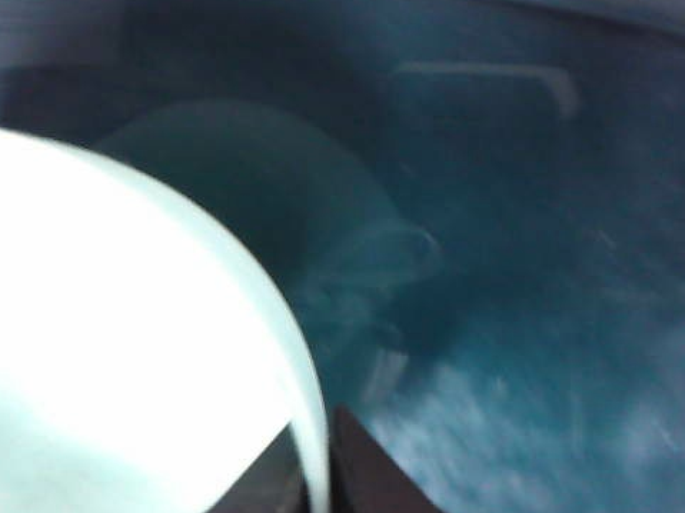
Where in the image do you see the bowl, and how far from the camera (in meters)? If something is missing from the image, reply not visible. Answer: (x=22, y=362), 0.15 metres
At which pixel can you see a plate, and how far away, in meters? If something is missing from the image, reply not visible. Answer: (x=93, y=362), 0.15 metres
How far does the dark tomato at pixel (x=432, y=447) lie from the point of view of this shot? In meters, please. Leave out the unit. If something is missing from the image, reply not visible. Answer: not visible
